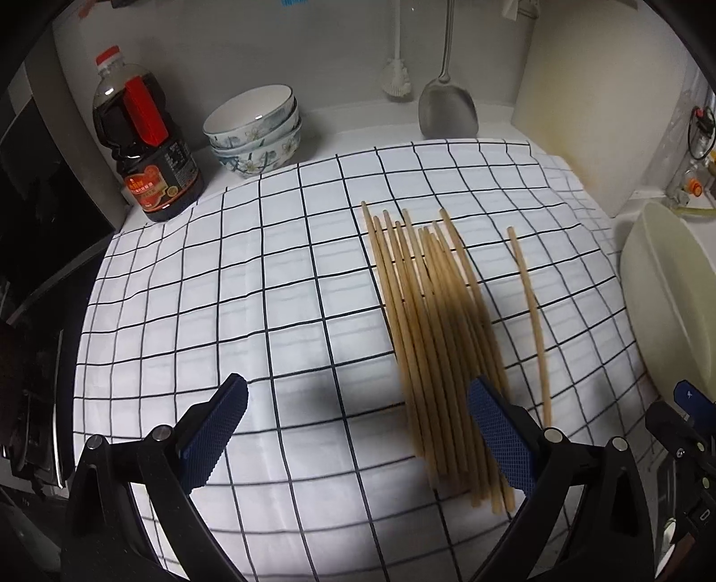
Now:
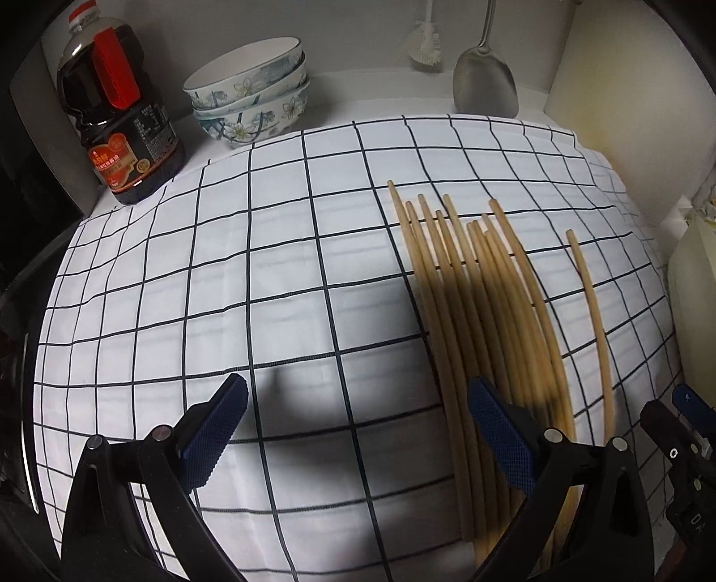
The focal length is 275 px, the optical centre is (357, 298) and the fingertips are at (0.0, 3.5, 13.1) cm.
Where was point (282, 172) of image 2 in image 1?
[283, 198]
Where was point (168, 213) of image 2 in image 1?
[198, 229]
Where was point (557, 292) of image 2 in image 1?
[492, 275]
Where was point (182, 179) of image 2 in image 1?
[206, 202]
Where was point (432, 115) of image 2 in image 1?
[398, 144]
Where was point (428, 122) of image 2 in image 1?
[395, 150]
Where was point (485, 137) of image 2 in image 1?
[443, 158]
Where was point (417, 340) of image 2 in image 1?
[378, 313]
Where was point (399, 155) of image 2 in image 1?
[371, 180]
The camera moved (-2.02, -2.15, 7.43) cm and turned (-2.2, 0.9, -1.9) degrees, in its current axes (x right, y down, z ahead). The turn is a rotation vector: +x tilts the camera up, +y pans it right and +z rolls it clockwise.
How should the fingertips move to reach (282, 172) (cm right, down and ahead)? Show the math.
Match in image 1: (283, 198)
Lens distortion: too large to triangulate
Depth by eye ~ 19.7 cm
Right of the camera ~ -6.0 cm
Down from the camera ~ -10.1 cm
From the fingertips = (right, down, depth) - fingertips = (-6.0, -10.1, 19.7) - (0.0, 3.5, 13.1) = (-6.0, -13.6, 6.6) cm
Between the fingers? no
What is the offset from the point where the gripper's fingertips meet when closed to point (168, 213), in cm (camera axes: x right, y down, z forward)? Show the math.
Match in image 1: (198, 229)
Lens distortion: too large to triangulate
Depth by eye ~ 18.6 cm
Right of the camera ~ -16.2 cm
Down from the camera ~ -7.3 cm
From the fingertips = (right, down, depth) - fingertips = (-16.2, -7.3, 18.6) - (0.0, 3.5, 13.1) = (-16.2, -10.8, 5.5) cm
Between the fingers? no
